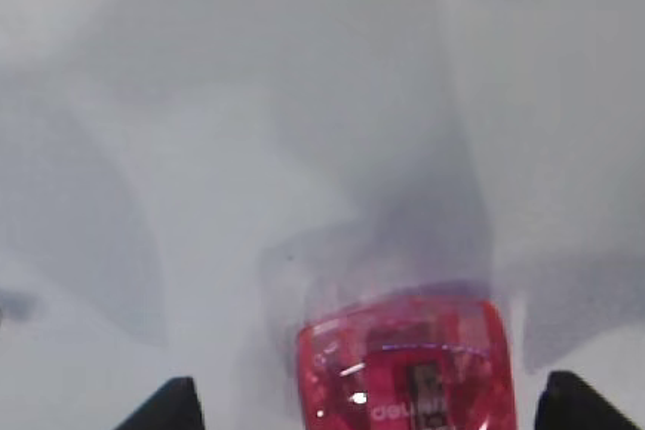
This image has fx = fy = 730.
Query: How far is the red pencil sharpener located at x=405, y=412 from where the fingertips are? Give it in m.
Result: 0.007
